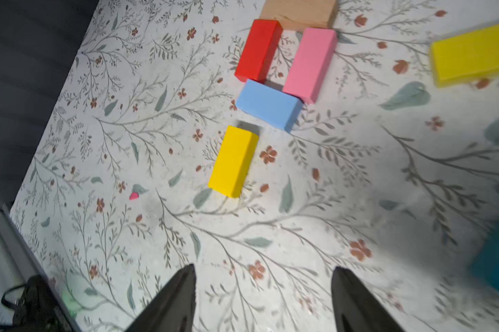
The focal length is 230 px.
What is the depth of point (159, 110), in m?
0.299
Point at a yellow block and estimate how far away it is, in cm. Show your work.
Position in the image: (233, 161)
Opposite edges: (217, 156), (249, 167)
Apparent span = sqrt((249 - 217)**2 + (167 - 156)**2) = 34 px
Actual span ~ 3.3 cm
Depth = focal length * actual span / apparent span = 230 * 3.3 / 34 = 22.3 cm
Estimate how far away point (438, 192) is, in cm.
15.6
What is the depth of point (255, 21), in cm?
24.0
